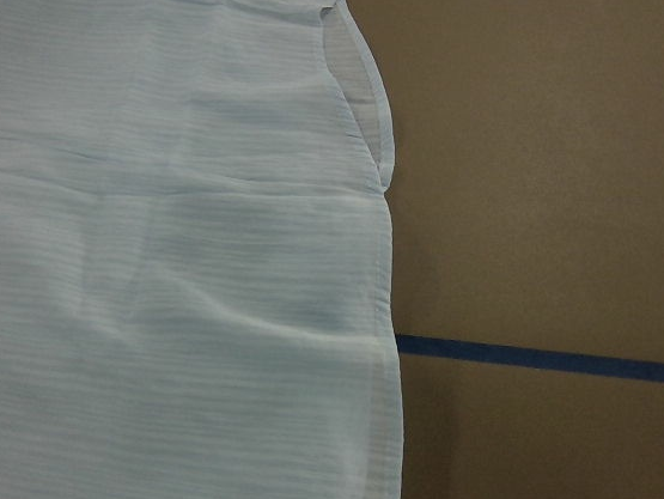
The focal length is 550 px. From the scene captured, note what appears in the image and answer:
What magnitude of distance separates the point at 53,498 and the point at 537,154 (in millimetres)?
326

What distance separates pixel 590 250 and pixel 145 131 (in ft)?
0.933

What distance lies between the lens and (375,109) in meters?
0.357

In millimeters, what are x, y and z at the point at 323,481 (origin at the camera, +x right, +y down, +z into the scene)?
(-4, 113, 266)

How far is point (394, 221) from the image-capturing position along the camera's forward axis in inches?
12.75

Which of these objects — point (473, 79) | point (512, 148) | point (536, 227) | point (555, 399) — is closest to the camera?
point (555, 399)

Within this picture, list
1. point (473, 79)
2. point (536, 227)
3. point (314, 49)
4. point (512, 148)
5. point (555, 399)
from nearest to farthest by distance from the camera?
1. point (555, 399)
2. point (536, 227)
3. point (512, 148)
4. point (473, 79)
5. point (314, 49)

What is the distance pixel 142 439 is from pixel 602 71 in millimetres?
347

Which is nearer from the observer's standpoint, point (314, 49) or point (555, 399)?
point (555, 399)

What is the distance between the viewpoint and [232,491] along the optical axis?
27.1 centimetres

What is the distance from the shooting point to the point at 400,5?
0.389 metres

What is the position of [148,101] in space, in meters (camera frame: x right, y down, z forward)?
(-0.124, -0.100, 0.378)

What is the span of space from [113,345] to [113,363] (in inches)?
0.40

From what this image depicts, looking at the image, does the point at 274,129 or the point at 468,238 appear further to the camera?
the point at 274,129

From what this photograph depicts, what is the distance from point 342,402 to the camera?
11.01 inches

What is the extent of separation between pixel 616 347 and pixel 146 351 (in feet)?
0.815

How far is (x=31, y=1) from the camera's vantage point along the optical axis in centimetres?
42.9

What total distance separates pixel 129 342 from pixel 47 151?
153 mm

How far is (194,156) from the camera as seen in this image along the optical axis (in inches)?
14.04

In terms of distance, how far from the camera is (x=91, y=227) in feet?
1.124

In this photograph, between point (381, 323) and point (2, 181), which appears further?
point (2, 181)

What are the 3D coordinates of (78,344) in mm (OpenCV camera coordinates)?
(-141, 53, 308)

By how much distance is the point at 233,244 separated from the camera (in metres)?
0.328
